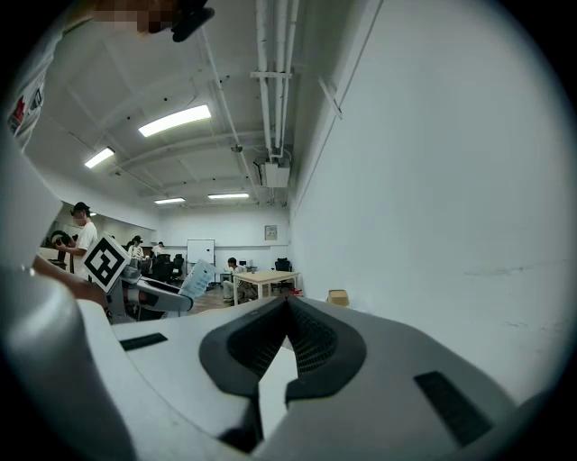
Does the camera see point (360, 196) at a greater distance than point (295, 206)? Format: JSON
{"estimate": false}
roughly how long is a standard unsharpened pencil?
It's about 19 cm long.
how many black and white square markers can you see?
one
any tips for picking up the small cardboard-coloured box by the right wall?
grip the sides gently, don't crush it
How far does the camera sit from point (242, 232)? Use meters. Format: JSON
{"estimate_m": 4.86}
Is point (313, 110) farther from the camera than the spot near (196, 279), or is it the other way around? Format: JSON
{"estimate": "point (313, 110)"}
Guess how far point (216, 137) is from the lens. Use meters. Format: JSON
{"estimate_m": 2.29}
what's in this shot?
A fisheye view over a gripper with black jaws, looking into a white-walled workshop with people, a wooden-looking table, a whiteboard and ceiling lights.
